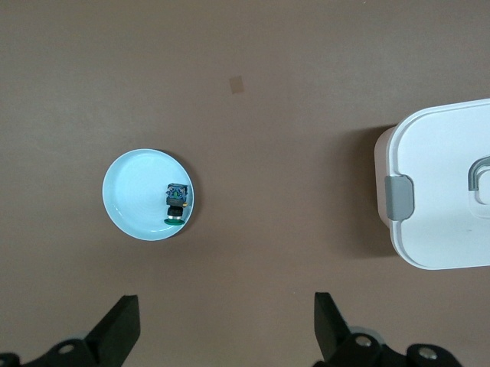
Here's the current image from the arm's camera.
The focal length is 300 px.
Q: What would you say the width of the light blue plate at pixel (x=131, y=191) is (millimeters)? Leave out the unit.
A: 185
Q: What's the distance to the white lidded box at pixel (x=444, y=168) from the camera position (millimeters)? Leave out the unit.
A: 406
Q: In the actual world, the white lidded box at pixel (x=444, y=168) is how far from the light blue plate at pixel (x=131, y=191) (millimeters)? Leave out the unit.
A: 545
